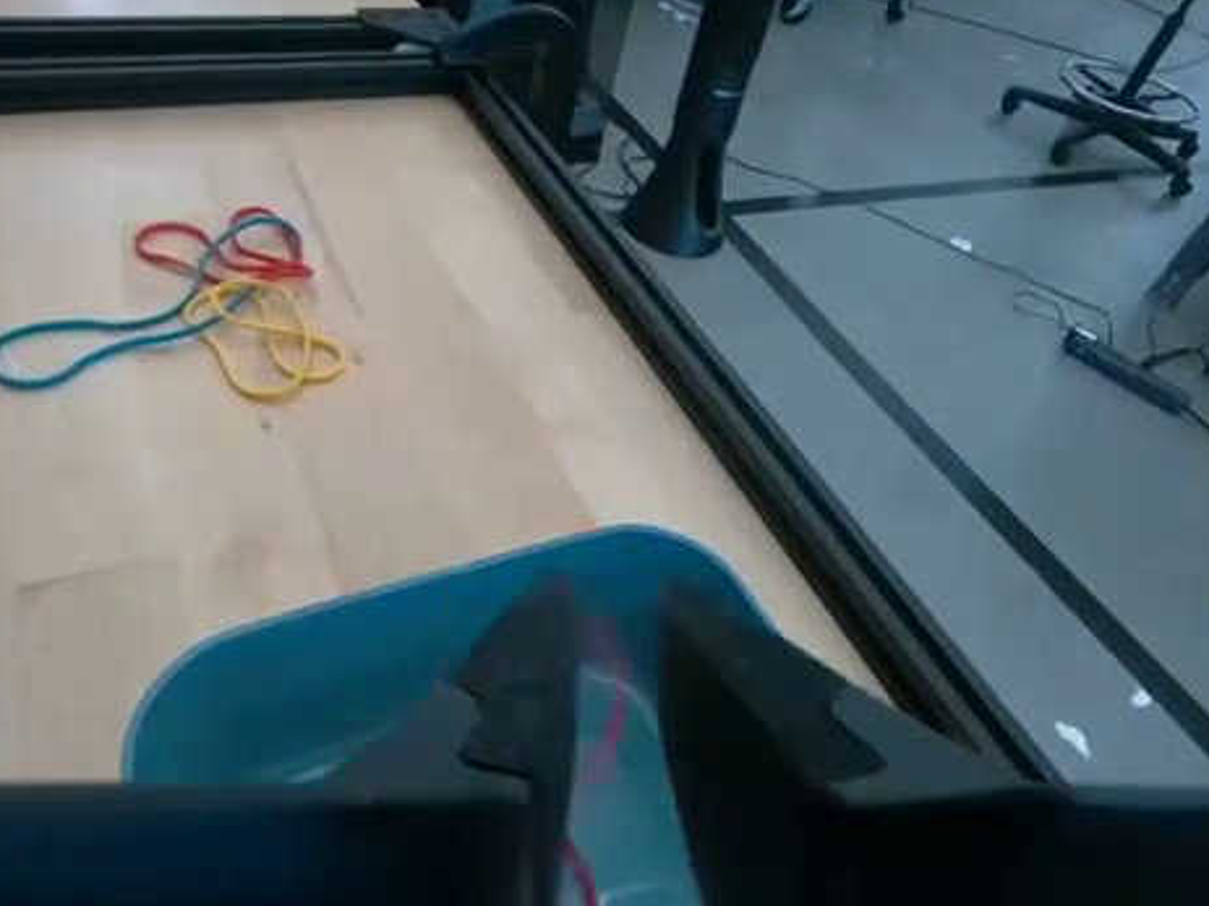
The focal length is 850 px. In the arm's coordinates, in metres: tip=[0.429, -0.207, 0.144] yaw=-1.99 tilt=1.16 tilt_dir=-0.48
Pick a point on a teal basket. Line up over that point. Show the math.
Teal basket: pixel (291, 690)
Where the gripper would land: below the image
Offset right in the image ≈ -0.060 m
Offset up in the image ≈ 0.050 m
Image right, in the arm's axes = (cos(yaw), sin(yaw)) = (cos(-1.99), sin(-1.99)) = (-0.407, -0.913)
Image up, in the arm's axes = (-sin(yaw), cos(yaw)) = (0.913, -0.407)
Move = offset right × image right + offset up × image up = -0.060 × (-0.407, -0.913) + 0.050 × (0.913, -0.407) = (0.070, 0.034) m
Goal = tip + move = (0.429, -0.207) + (0.070, 0.034) = (0.499, -0.173) m
Distance to move = √(0.070² + 0.034²) = 0.078 m
Lined up before moving (within 0.02 m)? 0.078 ≥ 0.02, so no
